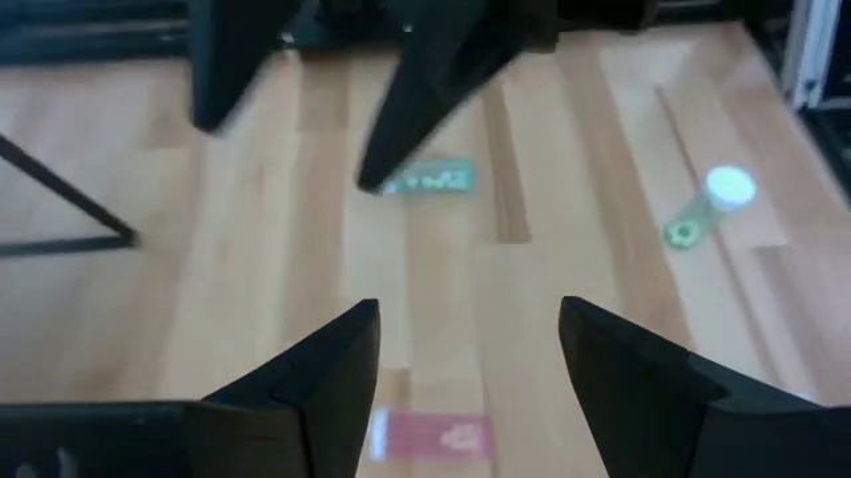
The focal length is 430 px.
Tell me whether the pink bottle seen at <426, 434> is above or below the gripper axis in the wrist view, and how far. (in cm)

Down: 13.0 cm.

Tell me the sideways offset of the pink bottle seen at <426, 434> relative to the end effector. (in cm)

Left: 1.3 cm.

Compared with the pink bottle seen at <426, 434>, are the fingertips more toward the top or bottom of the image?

Top.

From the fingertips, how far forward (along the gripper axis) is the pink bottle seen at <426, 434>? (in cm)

~9.5 cm.

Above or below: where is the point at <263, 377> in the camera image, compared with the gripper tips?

Below.

